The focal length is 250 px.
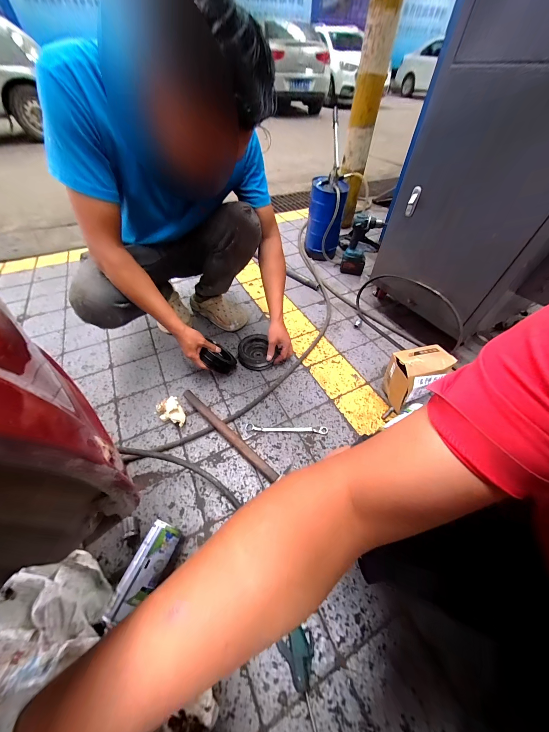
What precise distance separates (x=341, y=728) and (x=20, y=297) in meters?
1.828

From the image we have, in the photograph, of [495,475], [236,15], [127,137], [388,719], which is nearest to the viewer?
[495,475]

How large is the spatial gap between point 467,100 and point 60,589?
4.680ft

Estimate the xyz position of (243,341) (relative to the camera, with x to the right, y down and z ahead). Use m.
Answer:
(-0.115, -0.088, 0.902)

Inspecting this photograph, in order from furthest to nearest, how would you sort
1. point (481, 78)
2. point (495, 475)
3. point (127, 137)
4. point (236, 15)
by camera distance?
point (481, 78)
point (127, 137)
point (236, 15)
point (495, 475)

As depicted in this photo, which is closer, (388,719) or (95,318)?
(388,719)

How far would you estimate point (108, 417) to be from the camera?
0.751 metres

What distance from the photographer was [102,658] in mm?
136

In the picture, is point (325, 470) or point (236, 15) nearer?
point (325, 470)

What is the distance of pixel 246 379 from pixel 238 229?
45.6 centimetres

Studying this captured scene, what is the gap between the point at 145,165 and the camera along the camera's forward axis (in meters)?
0.557

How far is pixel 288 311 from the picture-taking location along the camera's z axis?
110.4 centimetres

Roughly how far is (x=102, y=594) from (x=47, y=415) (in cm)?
42.7

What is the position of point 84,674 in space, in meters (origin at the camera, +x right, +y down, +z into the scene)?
(-0.102, 0.166, 0.132)

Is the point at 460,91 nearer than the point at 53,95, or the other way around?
the point at 53,95

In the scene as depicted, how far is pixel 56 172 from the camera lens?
1.682ft

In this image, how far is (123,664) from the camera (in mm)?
136

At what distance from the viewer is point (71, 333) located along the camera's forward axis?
3.279 feet

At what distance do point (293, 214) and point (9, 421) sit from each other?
2.105 metres

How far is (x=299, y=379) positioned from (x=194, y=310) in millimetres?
571

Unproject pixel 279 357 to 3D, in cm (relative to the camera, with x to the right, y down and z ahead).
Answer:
(1.8, -2.8, 85.0)

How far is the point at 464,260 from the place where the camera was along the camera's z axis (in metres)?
0.962

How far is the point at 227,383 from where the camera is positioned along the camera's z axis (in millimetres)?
841
